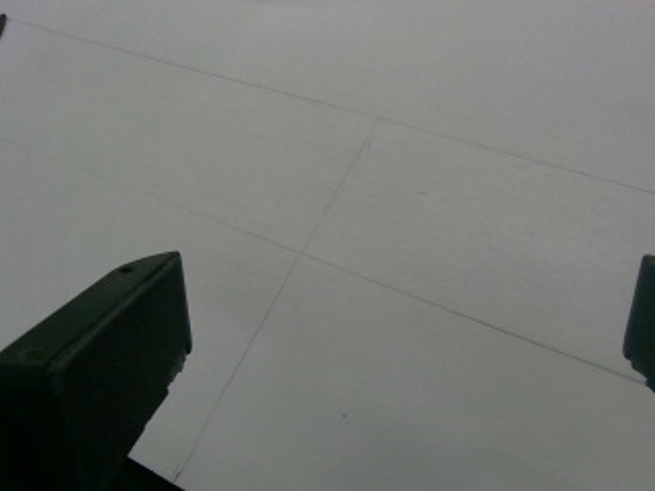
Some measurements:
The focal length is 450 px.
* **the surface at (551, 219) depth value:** 8.1 in
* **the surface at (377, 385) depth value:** 7.2 in
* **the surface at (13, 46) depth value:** 13.2 in
